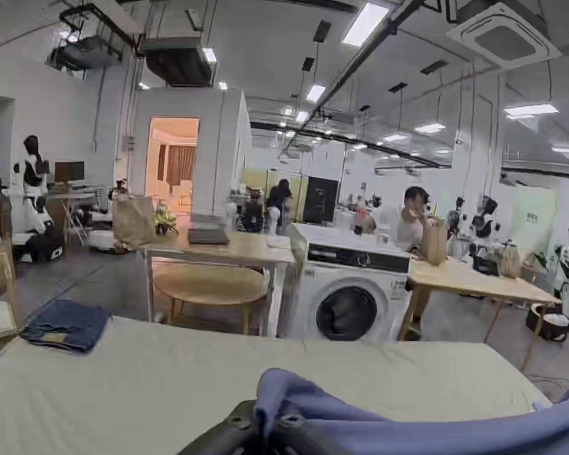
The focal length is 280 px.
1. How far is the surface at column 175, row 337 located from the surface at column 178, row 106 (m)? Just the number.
5.99
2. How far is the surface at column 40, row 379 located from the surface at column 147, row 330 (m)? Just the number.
0.41
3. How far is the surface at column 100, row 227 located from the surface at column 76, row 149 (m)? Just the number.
2.50
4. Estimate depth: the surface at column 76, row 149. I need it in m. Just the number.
4.41
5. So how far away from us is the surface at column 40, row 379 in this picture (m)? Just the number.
0.45
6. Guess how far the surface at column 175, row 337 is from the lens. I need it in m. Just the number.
0.82
